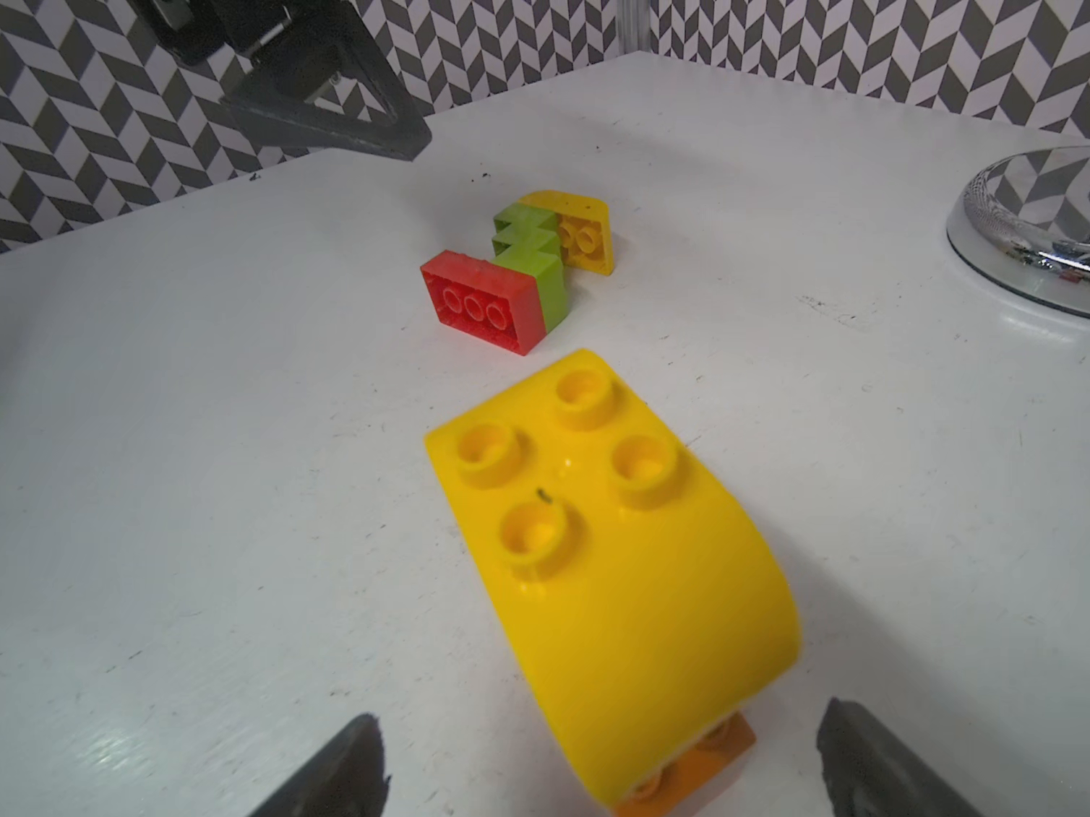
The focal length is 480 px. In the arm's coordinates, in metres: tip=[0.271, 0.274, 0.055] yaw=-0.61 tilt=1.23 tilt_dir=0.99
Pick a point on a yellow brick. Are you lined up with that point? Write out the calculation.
Yellow brick: pixel (616, 563)
Going straight down, the gripper lands at: (592, 779)
Gap right in the image ≈ 0.006 m
Gap up in the image ≈ 0.008 m
Image right, in the arm's axes = (cos(yaw), sin(yaw)) = (cos(-0.61), sin(-0.61)) = (0.820, -0.573)
Image up, in the arm's axes = (-sin(yaw), cos(yaw)) = (0.573, 0.820)
Move = gap right × image right + gap up × image up = 0.006 × (0.820, -0.573) + 0.008 × (0.573, 0.820) = (0.010, 0.003) m
New position = tip + move = (0.271, 0.274) + (0.010, 0.003) = (0.281, 0.277) m
Length of the move = √(0.010² + 0.003²) = 0.010 m
Lined up (within 0.02 m)? 0.010 < 0.02, so yes
